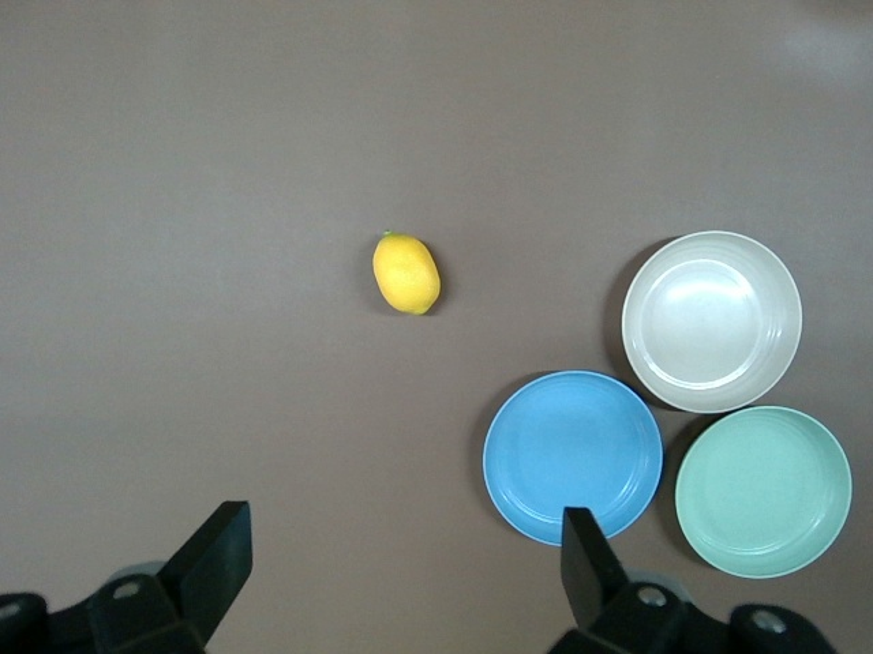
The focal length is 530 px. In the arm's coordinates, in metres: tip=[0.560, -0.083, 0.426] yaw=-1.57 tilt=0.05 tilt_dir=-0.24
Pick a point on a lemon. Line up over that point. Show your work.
Lemon: pixel (404, 269)
Going straight down, the gripper lands at: (428, 372)
Offset right in the picture: about -0.021 m
Offset up in the picture: about 0.110 m
Picture right, in the arm's axes = (cos(yaw), sin(yaw)) = (cos(-1.57), sin(-1.57)) = (0.001, -1.000)
Picture up, in the arm's axes = (-sin(yaw), cos(yaw)) = (1.000, 0.001)
Move = offset right * picture right + offset up * picture up = -0.021 * (0.001, -1.000) + 0.110 * (1.000, 0.001) = (0.110, 0.021) m
Target = tip + move = (0.560, -0.083) + (0.110, 0.021) = (0.670, -0.062) m
Distance to move = sqrt(0.110^2 + 0.021^2) = 0.112 m
Already lined up (within 0.02 m)? 0.112 >= 0.02, so no
